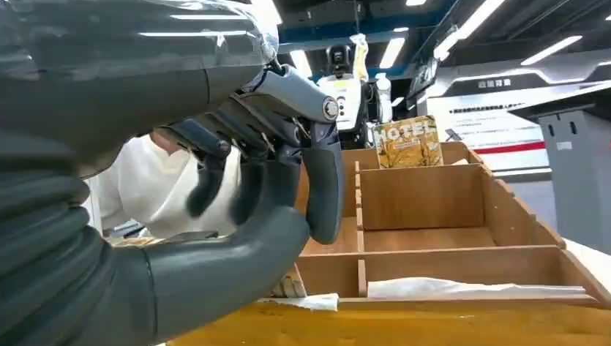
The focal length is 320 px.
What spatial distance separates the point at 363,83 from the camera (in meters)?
2.08

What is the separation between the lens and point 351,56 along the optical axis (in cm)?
216.4

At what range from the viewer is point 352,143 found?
2164 millimetres

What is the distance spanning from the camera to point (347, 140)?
2.16 m
